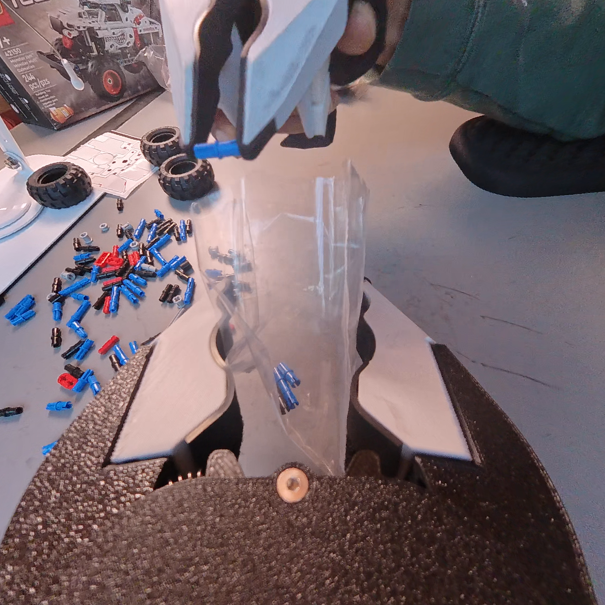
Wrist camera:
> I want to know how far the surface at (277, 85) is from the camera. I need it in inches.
It's roughly 3.6 in from the lens.
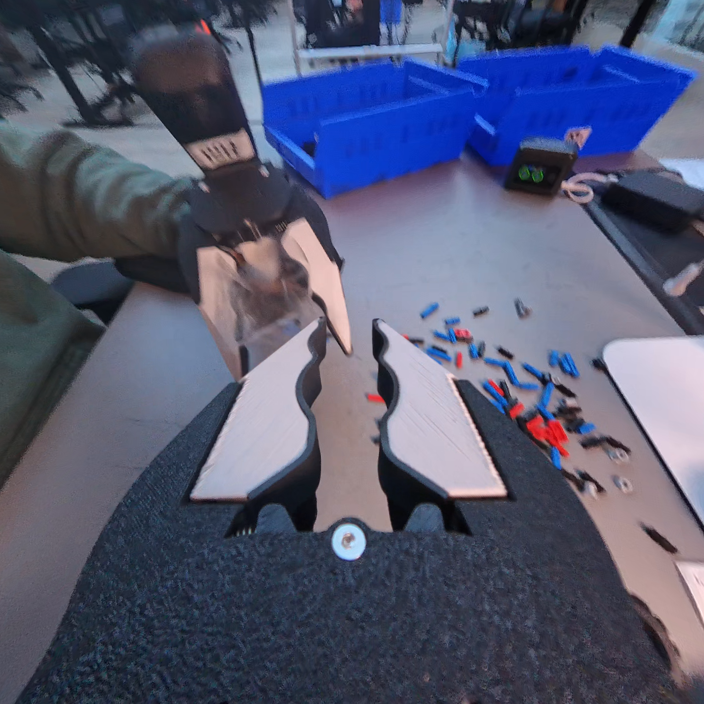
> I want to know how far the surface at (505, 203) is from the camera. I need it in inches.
It's roughly 17.1 in from the lens.
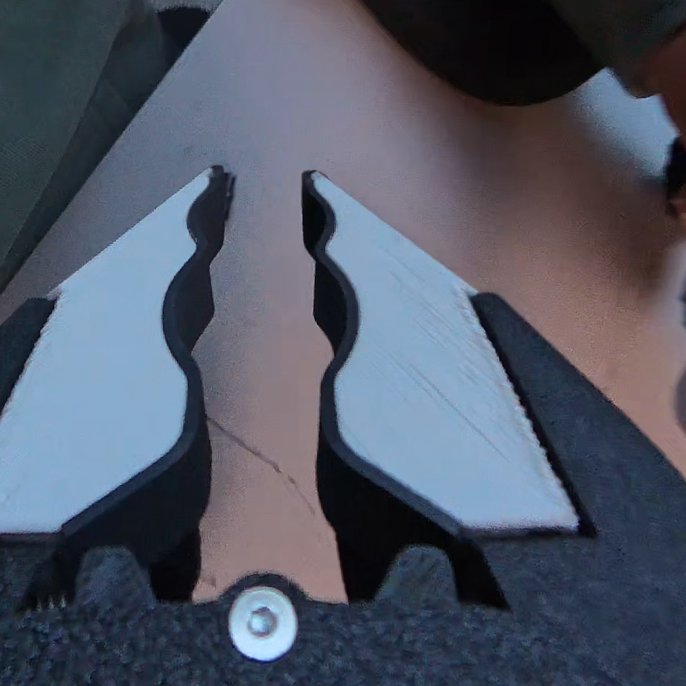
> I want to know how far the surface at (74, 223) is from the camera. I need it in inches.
It's roughly 7.4 in from the lens.
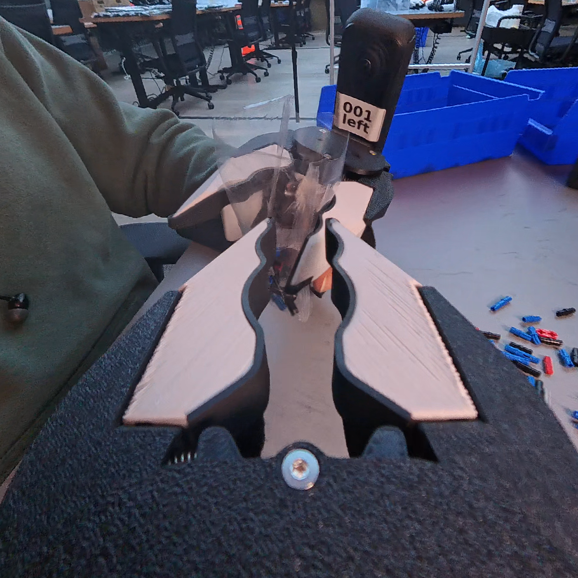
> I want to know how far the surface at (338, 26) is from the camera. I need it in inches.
It's roughly 121.2 in from the lens.
